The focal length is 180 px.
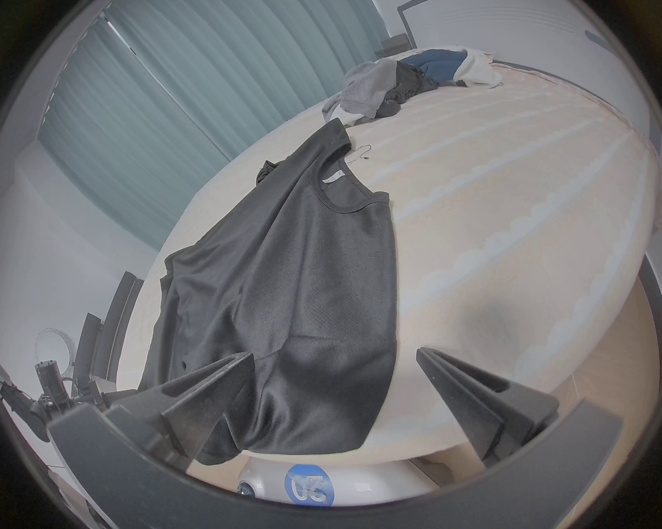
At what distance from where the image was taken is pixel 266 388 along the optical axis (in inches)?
4.22

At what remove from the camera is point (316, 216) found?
19.5 cm

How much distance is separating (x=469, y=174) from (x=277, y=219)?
221 millimetres

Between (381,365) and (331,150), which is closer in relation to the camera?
(381,365)

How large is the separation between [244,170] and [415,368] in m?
0.73

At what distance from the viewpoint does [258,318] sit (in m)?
0.16

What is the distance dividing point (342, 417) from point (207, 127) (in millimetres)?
1852

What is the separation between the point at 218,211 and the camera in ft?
1.43

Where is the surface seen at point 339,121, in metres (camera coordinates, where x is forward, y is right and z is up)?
(0.251, 0.016, 0.241)

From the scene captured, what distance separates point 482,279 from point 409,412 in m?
0.10

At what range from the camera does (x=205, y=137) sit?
110.4cm

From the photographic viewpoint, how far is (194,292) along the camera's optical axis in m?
0.26

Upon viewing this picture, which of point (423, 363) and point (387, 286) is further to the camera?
point (387, 286)

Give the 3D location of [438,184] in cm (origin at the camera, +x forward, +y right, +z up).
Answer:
(15.3, 10.9, 8.0)

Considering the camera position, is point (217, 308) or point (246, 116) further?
point (246, 116)

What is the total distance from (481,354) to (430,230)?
0.320 ft

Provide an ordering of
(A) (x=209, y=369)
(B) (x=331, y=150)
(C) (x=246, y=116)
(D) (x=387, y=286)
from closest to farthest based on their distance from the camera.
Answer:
(A) (x=209, y=369)
(D) (x=387, y=286)
(B) (x=331, y=150)
(C) (x=246, y=116)

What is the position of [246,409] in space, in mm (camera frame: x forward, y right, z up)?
(104, -63, -109)

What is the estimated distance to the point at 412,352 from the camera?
3.83 inches

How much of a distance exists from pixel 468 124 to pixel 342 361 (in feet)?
1.13

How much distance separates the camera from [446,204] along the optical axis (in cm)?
13.8

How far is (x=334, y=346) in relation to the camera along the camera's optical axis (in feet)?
0.36

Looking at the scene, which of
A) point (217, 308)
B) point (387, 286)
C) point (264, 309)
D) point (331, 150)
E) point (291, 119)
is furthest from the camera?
point (291, 119)
